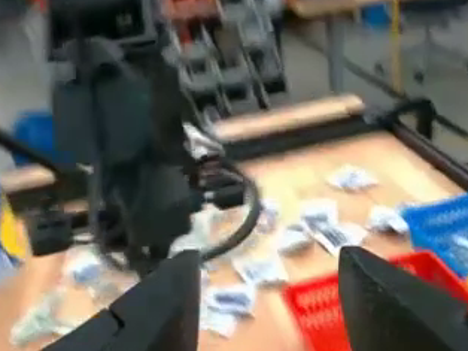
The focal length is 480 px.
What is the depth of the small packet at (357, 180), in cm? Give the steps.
Physical size ≈ 6.2 cm
Edges: (333, 173), (373, 185)
Size in pixels = √((373 − 333)² + (185 − 173)²) = 42 px
Depth = focal length × physical size / size in pixels = 480 × 6.2 / 42 = 70.9 cm
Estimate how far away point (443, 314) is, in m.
0.07
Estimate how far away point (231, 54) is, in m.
2.36
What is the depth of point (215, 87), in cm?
235.8
